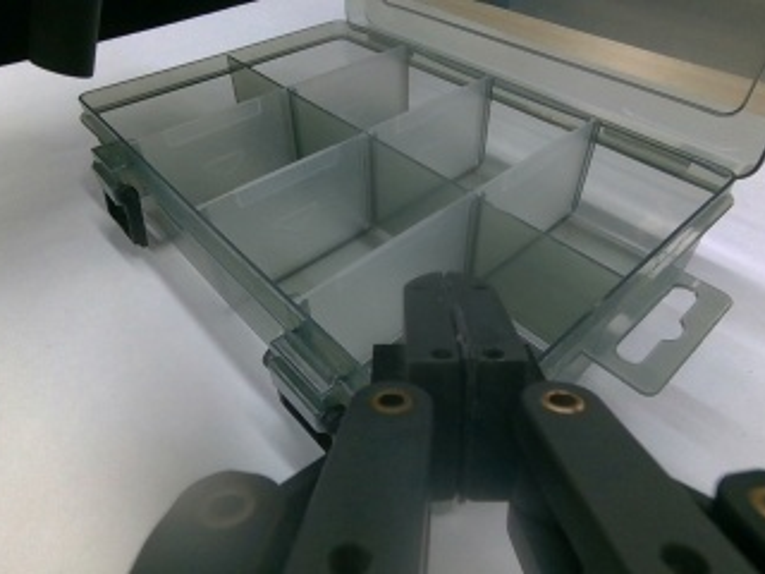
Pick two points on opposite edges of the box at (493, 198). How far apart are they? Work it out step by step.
Actual size: about 20.3 cm
Opposite edges: (133, 238), (756, 169)
Apparent size = sqrt((756 - 133)^2 + (238 - 169)^2) = 627 px
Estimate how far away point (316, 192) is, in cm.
17.2
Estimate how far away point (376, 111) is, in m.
0.232
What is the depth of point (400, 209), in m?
0.179
